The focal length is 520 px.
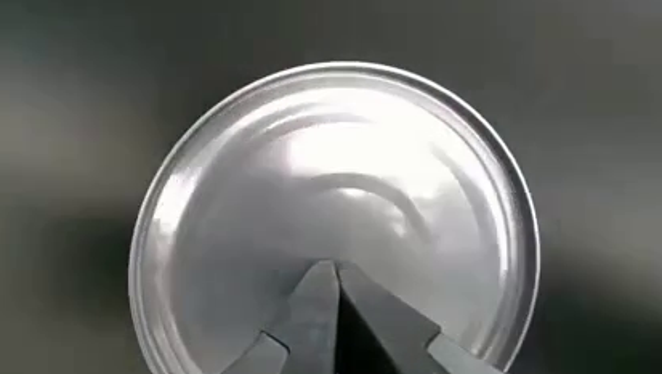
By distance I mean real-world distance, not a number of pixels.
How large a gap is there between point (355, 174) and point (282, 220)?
22 mm

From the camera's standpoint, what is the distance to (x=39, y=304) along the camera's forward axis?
12.5 centimetres

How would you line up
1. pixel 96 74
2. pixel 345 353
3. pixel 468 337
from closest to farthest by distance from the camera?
pixel 345 353, pixel 96 74, pixel 468 337

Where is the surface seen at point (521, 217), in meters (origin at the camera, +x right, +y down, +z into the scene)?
(0.053, 0.009, 0.150)

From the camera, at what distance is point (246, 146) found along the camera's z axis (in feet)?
0.42

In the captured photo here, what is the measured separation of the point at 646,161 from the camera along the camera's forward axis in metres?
0.16

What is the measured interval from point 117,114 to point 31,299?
0.05m

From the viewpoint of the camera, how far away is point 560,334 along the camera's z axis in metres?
0.16

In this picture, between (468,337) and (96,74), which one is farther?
(468,337)

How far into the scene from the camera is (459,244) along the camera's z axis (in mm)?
144

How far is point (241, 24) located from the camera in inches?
5.04

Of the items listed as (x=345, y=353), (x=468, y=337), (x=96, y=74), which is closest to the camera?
(x=345, y=353)

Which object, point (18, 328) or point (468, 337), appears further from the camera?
point (468, 337)

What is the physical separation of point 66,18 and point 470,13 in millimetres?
103

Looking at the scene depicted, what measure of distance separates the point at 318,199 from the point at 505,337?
69mm

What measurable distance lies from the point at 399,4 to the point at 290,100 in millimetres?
39

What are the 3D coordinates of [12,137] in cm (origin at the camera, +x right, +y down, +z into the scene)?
(-7.7, -1.2, 11.9)

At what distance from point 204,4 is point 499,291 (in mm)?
110

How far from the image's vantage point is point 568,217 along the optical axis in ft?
0.51

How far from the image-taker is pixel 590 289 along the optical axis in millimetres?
161

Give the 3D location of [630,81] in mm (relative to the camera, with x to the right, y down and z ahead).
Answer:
(87, -31, 159)

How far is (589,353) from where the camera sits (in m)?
0.16

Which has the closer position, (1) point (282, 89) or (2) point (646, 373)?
(1) point (282, 89)
